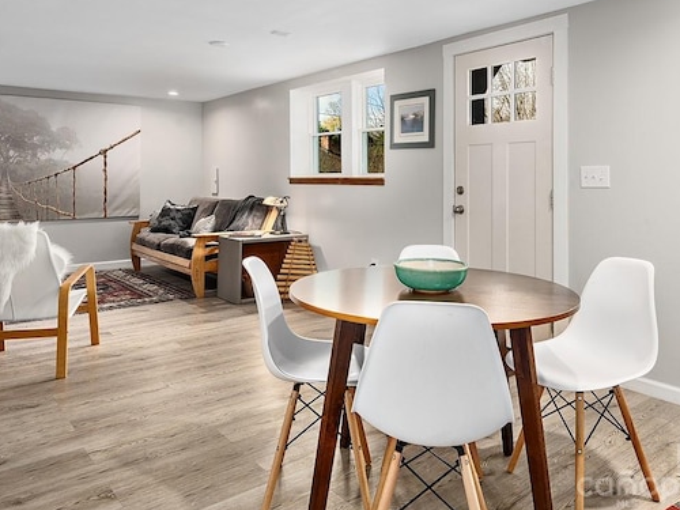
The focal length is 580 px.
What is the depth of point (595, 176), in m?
3.34
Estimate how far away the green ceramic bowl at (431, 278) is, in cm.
205.1
